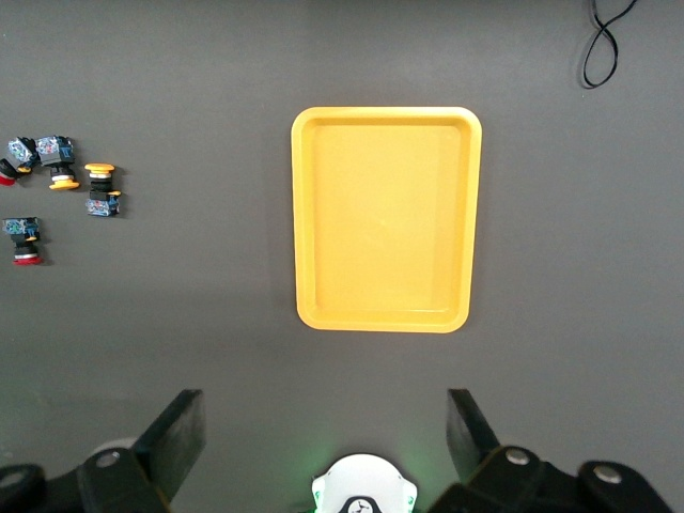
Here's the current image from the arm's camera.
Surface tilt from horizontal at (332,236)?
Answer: 1°
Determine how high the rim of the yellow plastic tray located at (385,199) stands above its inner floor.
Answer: 27 millimeters
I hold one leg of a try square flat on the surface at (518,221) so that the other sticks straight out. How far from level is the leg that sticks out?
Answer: 90°
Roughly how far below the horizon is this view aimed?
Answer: 75°
